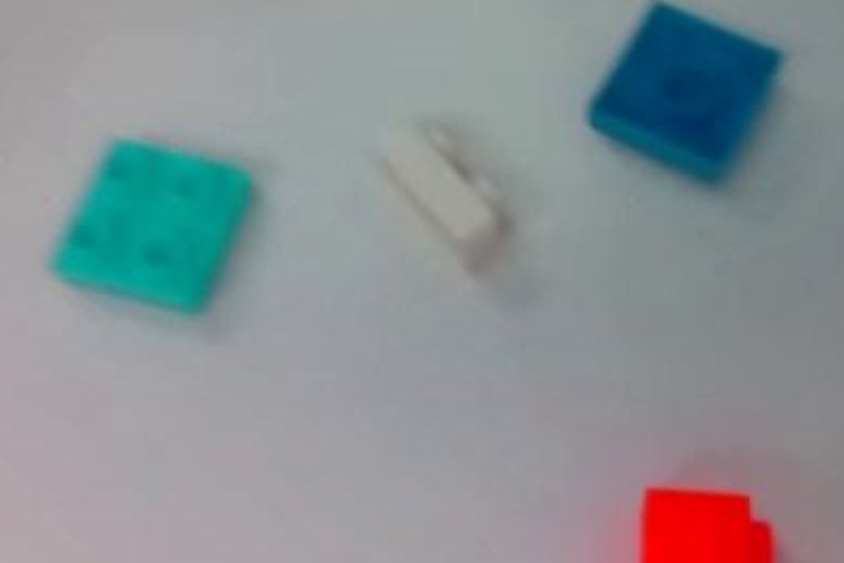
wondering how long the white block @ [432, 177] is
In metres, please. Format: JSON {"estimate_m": 0.034}
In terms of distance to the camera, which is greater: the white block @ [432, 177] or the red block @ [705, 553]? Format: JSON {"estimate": "white block"}
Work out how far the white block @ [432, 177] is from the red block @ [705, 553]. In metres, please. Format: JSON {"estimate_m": 0.092}
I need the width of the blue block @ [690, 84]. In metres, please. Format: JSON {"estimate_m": 0.030}
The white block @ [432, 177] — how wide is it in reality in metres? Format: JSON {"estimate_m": 0.012}
